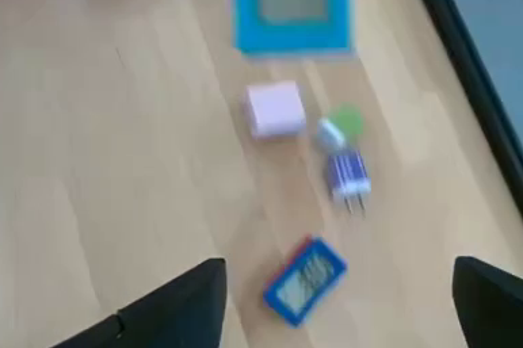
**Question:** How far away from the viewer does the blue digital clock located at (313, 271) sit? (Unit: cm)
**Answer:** That's 33.7cm.

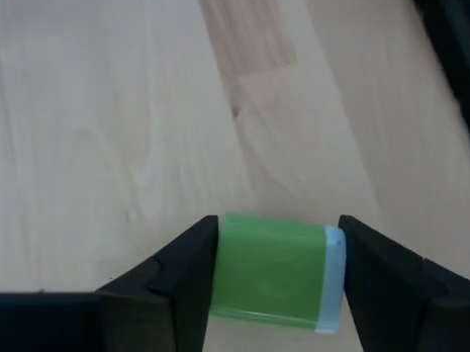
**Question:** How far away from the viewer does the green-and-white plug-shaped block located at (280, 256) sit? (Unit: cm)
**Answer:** That's 9.0cm.

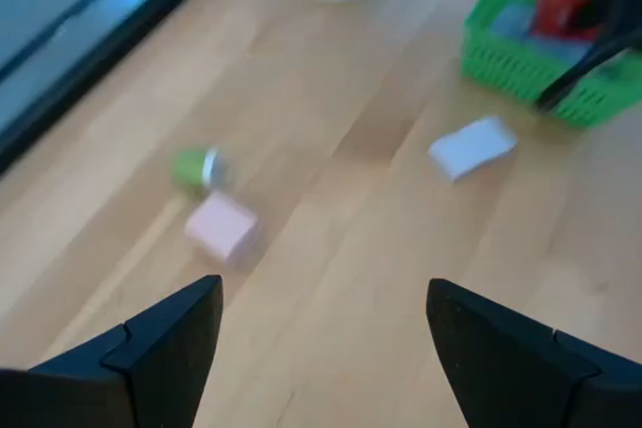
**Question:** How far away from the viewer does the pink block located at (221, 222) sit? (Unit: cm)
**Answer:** That's 30.0cm.

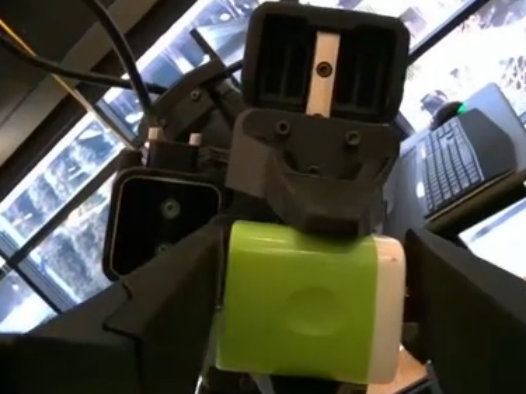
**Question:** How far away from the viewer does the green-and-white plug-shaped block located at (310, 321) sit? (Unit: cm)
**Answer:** That's 9.3cm.

